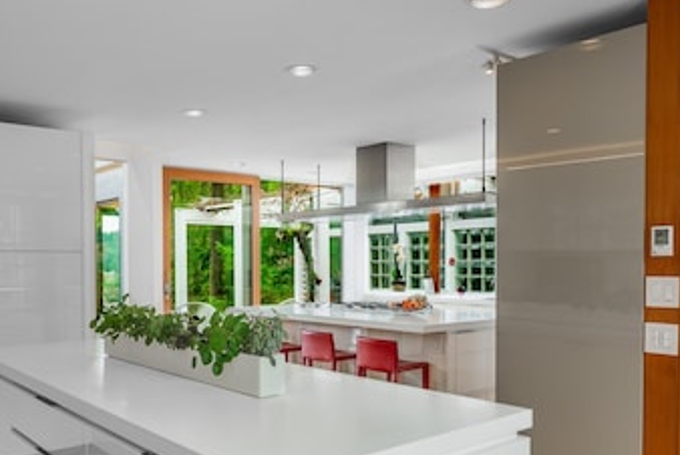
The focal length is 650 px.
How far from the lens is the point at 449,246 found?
304 inches

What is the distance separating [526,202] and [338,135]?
2556 mm

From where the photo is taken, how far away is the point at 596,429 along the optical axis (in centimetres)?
282

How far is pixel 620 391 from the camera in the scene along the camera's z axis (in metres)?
2.75

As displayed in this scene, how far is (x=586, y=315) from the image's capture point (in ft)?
9.37

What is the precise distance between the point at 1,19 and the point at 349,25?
149cm

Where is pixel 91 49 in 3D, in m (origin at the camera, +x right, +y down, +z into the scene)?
(-1.22, -0.87, 3.16)

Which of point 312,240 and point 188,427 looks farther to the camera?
point 312,240

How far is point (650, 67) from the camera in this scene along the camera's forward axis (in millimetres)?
2716

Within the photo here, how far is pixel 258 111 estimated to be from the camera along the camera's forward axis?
4.54 m

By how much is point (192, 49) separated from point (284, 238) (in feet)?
15.1

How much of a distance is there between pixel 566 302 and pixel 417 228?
16.4ft

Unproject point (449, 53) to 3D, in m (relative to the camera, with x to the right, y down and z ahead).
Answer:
(0.53, -0.85, 3.40)

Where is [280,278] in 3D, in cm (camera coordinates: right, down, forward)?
(-72, 61, 765)

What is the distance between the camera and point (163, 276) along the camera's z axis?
623 centimetres

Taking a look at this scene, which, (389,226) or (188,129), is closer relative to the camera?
(188,129)

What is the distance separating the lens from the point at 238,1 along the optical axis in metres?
2.65

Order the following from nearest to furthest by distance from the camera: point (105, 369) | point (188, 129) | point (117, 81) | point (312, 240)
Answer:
point (105, 369), point (117, 81), point (188, 129), point (312, 240)

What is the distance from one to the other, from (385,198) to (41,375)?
12.4 feet

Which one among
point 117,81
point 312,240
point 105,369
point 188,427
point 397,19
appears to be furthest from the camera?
point 312,240

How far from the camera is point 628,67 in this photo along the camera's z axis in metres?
2.78

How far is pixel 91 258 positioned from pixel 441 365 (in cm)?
257

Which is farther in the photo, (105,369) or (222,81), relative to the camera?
(222,81)
